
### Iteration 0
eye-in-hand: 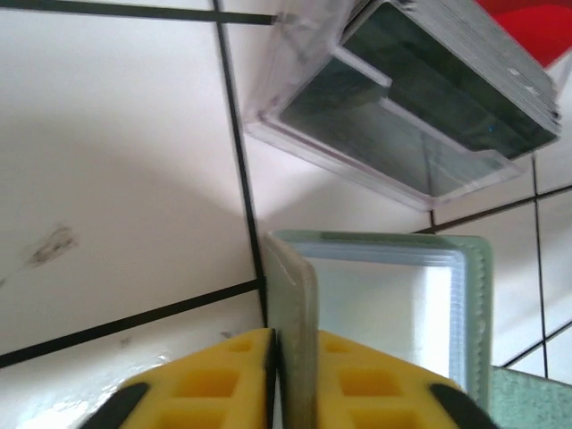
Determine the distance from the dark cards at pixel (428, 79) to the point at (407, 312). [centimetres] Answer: Approximately 7.4 centimetres.
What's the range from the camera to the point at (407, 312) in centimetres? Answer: Approximately 11.6 centimetres.
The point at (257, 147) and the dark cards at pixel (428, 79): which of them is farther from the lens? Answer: The point at (257, 147).

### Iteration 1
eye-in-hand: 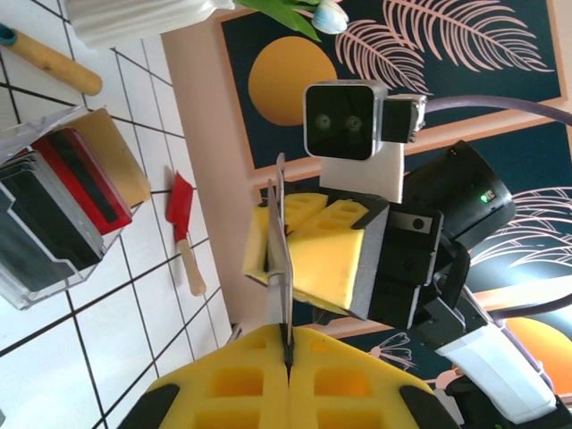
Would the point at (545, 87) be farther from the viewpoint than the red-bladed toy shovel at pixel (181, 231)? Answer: Yes.
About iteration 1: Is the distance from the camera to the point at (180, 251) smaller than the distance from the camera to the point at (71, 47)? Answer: No.

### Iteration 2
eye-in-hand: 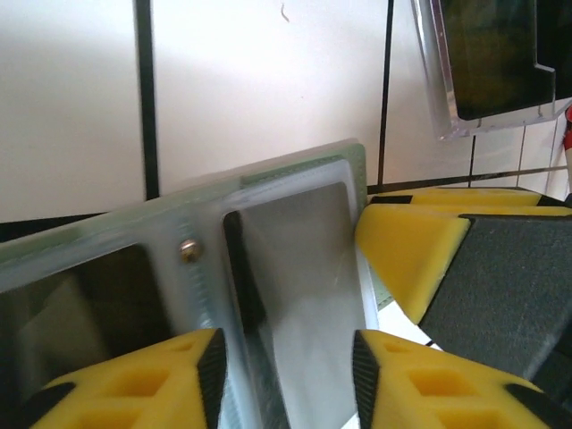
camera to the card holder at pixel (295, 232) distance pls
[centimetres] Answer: Approximately 12.0 centimetres.
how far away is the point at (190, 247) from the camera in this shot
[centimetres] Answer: Approximately 9.5 centimetres.
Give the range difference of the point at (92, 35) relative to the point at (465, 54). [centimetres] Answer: Approximately -8.2 centimetres.
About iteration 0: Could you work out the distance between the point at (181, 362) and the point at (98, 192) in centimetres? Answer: Approximately 6.7 centimetres.
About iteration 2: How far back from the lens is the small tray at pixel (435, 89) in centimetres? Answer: Approximately 17.1 centimetres.
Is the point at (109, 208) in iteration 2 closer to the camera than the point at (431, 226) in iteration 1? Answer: Yes.
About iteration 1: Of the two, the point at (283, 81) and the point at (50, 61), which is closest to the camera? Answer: The point at (50, 61).
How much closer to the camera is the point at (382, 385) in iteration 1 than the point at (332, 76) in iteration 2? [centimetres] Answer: 6.1 centimetres.
